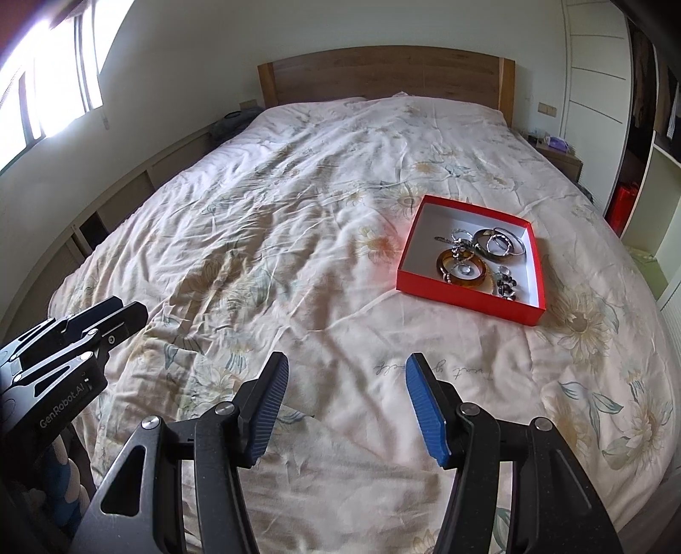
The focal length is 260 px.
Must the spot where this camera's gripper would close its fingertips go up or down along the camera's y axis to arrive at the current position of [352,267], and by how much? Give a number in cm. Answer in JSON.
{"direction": "up", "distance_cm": 7.1}

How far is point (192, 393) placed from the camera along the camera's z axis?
25.9cm

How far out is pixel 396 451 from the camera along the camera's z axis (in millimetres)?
214

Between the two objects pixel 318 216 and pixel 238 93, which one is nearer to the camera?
pixel 318 216

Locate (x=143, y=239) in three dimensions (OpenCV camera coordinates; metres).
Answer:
(-0.542, -0.136, 0.536)

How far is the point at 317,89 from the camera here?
1.500 m

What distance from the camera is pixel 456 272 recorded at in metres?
0.361

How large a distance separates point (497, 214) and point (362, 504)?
47.0cm

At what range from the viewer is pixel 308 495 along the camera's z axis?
190 millimetres

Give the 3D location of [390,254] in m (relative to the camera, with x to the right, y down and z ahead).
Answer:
(0.067, -0.056, 0.403)

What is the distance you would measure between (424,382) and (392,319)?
23.2cm

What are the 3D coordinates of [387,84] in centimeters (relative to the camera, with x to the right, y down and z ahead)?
(28.3, -142.1, 138.8)

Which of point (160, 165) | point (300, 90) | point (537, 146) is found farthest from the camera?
point (300, 90)

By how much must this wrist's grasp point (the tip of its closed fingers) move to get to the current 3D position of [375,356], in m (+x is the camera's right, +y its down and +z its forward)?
(0.031, 0.038, 0.164)

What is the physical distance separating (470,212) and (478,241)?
0.063 m

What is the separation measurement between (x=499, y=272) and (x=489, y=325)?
0.355 ft

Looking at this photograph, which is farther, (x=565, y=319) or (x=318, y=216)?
(x=318, y=216)

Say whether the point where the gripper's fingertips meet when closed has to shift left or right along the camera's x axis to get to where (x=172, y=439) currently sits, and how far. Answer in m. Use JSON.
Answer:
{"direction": "left", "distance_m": 0.056}

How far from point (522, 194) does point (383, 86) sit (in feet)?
4.949

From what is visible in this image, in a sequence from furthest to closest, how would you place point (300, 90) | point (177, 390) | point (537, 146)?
point (300, 90), point (537, 146), point (177, 390)

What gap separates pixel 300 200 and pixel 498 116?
1.396m

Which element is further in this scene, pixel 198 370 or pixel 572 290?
pixel 572 290

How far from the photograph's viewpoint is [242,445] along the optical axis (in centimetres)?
6.2

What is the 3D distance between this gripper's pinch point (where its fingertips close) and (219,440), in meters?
0.080

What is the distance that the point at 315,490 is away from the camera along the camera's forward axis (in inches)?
7.62

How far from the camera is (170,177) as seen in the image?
1407 mm

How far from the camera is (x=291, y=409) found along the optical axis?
0.238 m
